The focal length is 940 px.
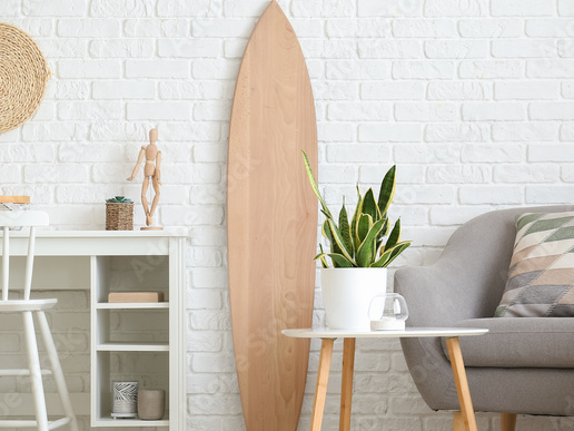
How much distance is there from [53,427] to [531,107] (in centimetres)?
180

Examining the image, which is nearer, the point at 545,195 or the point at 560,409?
the point at 560,409

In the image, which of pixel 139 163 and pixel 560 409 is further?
pixel 139 163

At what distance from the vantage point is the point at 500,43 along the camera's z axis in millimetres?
3110

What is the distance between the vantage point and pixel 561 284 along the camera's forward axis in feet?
8.71

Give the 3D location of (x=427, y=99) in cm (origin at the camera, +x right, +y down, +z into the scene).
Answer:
(46, -38, 311)

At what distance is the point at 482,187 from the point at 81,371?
1.44 meters

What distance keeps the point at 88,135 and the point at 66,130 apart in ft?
0.25

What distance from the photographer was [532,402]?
2.44 m

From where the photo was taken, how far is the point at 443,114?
310 centimetres

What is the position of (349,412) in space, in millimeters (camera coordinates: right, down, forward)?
(180, 562, 2697)

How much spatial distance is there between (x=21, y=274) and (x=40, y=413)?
0.56 meters

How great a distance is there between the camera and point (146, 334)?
3.10 m

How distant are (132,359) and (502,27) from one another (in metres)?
1.63

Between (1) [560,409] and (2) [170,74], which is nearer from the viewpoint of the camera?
(1) [560,409]

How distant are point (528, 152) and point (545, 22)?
43cm

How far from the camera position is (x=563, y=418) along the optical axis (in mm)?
3024

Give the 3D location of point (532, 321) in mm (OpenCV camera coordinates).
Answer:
(636, 274, 2443)

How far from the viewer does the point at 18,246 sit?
282cm

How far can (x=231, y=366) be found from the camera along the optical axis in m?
3.06

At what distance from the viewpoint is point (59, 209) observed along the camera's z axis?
10.1ft
